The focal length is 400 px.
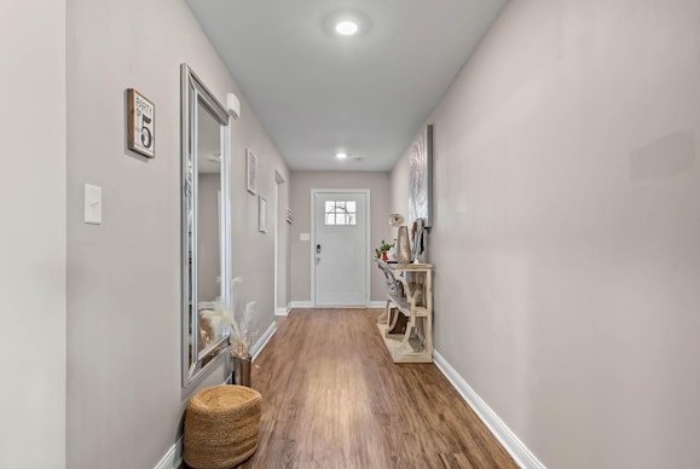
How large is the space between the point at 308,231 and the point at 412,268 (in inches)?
127

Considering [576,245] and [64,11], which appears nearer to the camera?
[64,11]

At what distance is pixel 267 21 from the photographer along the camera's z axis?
217 centimetres

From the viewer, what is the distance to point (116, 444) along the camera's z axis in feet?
4.38

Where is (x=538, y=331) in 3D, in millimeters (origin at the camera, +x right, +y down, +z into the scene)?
(806, 417, 1725)

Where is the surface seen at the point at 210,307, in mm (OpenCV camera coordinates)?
(-802, 422, 2271)

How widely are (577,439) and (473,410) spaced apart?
1108 mm

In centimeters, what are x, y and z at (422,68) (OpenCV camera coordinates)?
(50, -115, 280)

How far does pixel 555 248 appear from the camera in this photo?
160cm

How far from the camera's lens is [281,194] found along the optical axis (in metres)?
5.92

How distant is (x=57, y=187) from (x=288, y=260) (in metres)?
5.34

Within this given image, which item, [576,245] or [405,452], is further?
[405,452]

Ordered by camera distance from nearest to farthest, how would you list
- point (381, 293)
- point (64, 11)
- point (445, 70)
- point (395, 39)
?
point (64, 11) → point (395, 39) → point (445, 70) → point (381, 293)

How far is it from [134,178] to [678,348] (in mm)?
1762

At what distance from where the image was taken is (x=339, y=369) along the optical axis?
3281 millimetres

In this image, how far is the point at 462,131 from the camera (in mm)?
2826

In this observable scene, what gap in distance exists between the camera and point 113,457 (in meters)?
1.31

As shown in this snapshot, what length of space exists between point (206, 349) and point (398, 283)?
254 cm

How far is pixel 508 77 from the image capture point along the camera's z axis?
6.78 feet

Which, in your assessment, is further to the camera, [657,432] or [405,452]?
[405,452]

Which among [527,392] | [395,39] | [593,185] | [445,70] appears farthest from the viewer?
[445,70]

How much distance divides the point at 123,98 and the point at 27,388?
1002mm

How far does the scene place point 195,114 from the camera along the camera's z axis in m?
2.11
